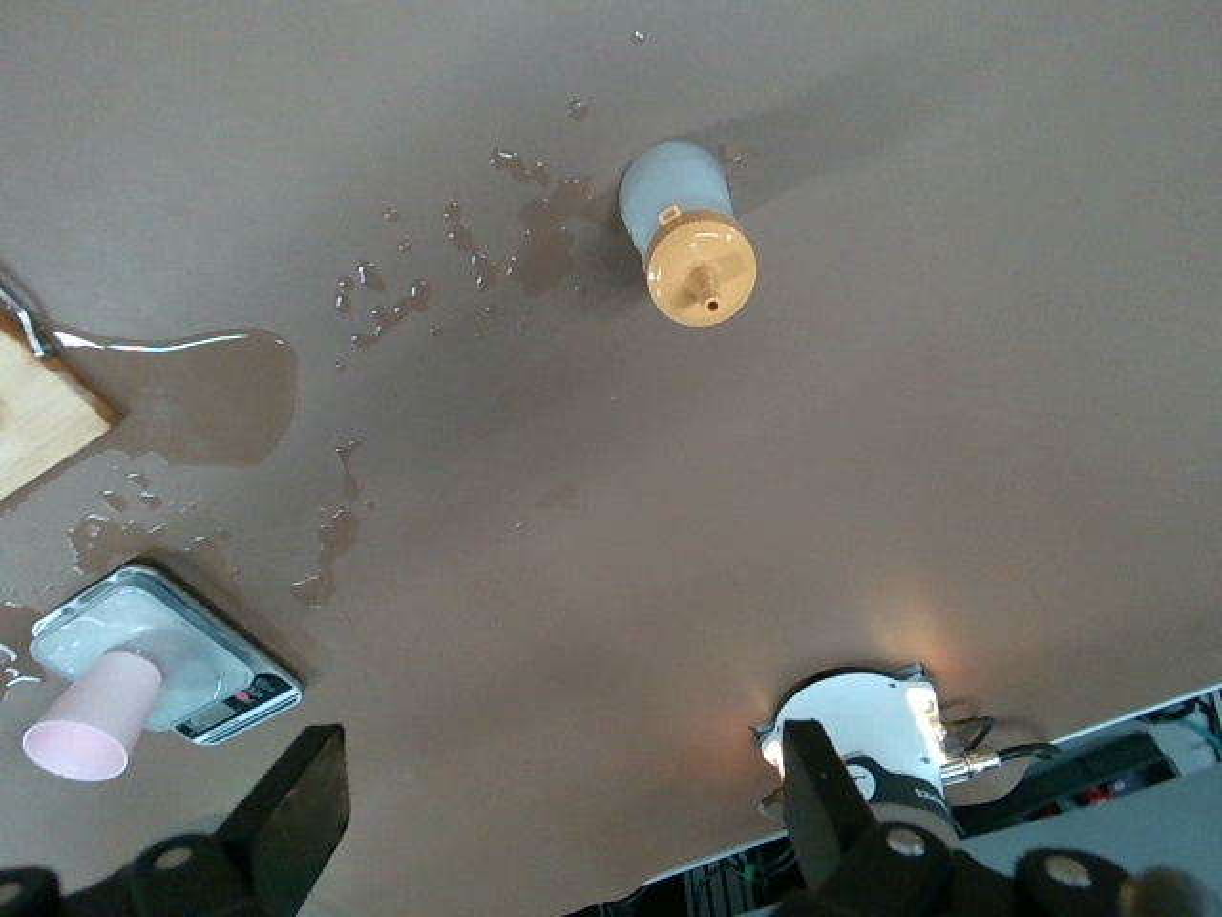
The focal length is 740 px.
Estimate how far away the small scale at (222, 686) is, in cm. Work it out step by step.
Actual span ≈ 20.4 cm
Opposite edges: (75, 596), (244, 731)
Span in pixels = √((244 - 75)² + (731 - 596)²) = 216 px
Distance = focal length · actual span / span in pixels = 740 · 20.4 / 216 = 69.9 cm
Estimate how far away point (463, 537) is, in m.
0.640
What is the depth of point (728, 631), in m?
0.711
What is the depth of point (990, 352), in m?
0.560
